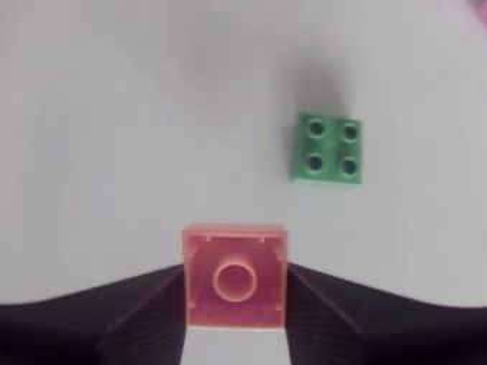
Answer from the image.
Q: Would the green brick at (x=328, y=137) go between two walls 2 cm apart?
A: nope
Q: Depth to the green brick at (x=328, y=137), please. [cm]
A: 14.6 cm
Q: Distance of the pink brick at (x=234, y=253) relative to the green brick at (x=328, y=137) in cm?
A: 7.9 cm
